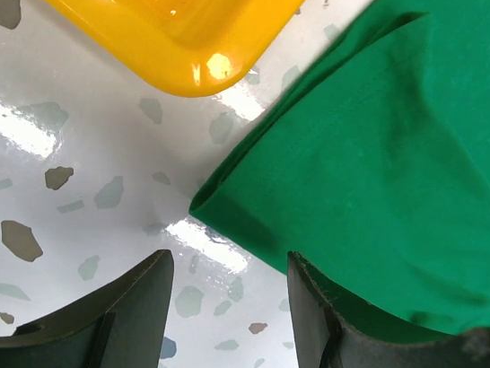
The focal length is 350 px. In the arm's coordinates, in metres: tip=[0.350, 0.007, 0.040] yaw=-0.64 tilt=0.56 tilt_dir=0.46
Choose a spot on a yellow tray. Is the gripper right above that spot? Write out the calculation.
Yellow tray: at (193, 18)
Spot straight below the gripper: (217, 235)
Gap right in the picture ≈ -0.008 m
Gap up in the picture ≈ 0.093 m
Picture right, in the arm's axes = (cos(yaw), sin(yaw)) = (cos(-0.64), sin(-0.64)) = (0.802, -0.597)
Picture up, in the arm's axes = (-sin(yaw), cos(yaw)) = (0.597, 0.802)
Move = gap right × picture right + gap up × picture up = -0.008 × (0.802, -0.597) + 0.093 × (0.597, 0.802) = (0.049, 0.079) m
Goal = tip + move = (0.350, 0.007) + (0.049, 0.079) = (0.399, 0.086) m
Distance to move = √(0.049² + 0.079²) = 0.093 m
Lined up (within 0.02 m)? 0.093 ≥ 0.02, so no
